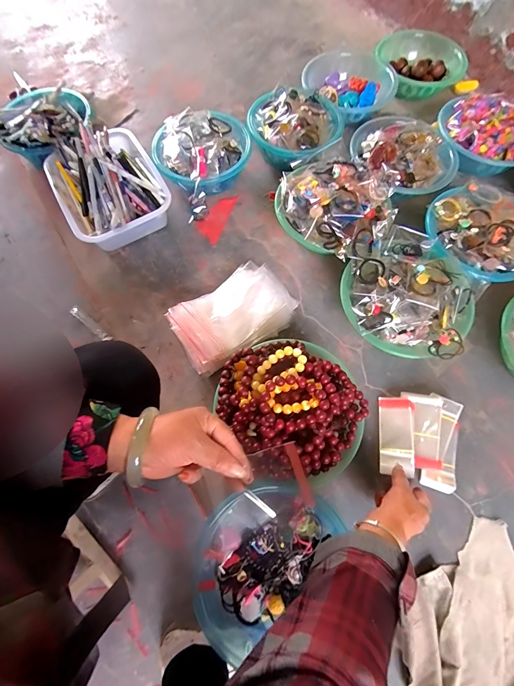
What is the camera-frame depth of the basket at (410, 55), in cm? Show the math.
Opposite edges: (375, 56), (467, 57)
Physical size parallel to the image plane ~ 25.0 cm
Size in the image = sqrt((467 - 375)**2 + (57 - 56)**2) = 92 px
Focal length ~ 310 px
Depth = focal length * physical size / size in the image = 310 * 25.0 / 92 = 84.2 cm
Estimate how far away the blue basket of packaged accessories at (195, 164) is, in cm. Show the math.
Opposite edges: (179, 113), (227, 189)
Physical size parallel to the image plane ~ 20.9 cm
Size in the image = sqrt((227 - 179)**2 + (189 - 113)**2) = 90 px
Depth = focal length * physical size / size in the image = 310 * 20.9 / 90 = 72.0 cm
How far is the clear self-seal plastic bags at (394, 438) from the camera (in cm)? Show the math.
Opposite edges: (389, 397), (390, 475)
Physical size parallel to the image plane ~ 13.4 cm
Size in the image = sqrt((390 - 389)**2 + (475 - 397)**2) = 78 px
Depth = focal length * physical size / size in the image = 310 * 13.4 / 78 = 53.3 cm
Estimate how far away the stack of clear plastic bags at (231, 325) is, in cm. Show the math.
Opposite edges: (183, 347), (285, 287)
Physical size parallel to the image plane ~ 22.8 cm
Size in the image = sqrt((285 - 183)**2 + (347 - 287)**2) = 118 px
Depth = focal length * physical size / size in the image = 310 * 22.8 / 118 = 59.9 cm
